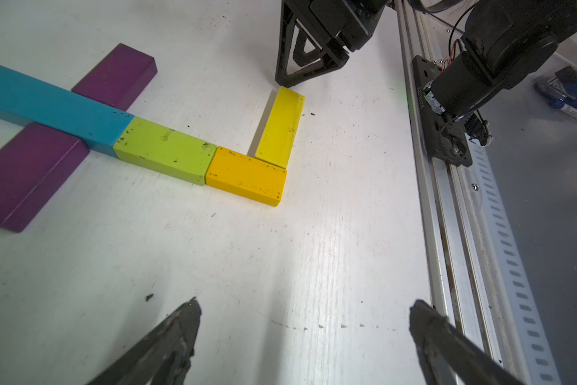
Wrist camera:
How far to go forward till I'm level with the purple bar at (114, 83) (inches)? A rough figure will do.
5 in
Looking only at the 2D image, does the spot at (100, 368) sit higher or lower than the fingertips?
Lower
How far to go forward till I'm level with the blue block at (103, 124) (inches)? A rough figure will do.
4 in
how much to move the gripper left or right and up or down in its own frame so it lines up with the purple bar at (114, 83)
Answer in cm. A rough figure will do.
Left by 15 cm, up by 8 cm
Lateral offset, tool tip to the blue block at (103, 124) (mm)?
Left by 140 mm
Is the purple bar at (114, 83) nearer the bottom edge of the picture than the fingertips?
No
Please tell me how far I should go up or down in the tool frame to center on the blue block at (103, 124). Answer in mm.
Up by 58 mm
